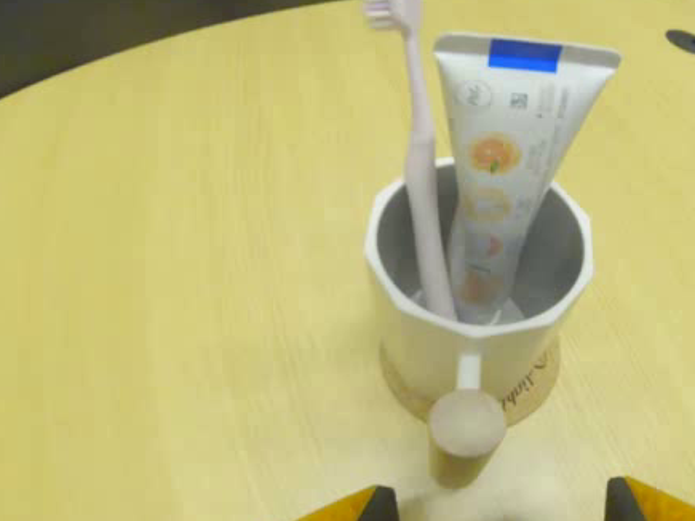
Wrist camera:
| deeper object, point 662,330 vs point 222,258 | Point 222,258. |
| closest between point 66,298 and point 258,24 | Point 66,298. |
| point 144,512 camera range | 23.6 cm. |
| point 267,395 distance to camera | 26.7 cm. |
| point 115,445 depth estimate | 25.9 cm. |
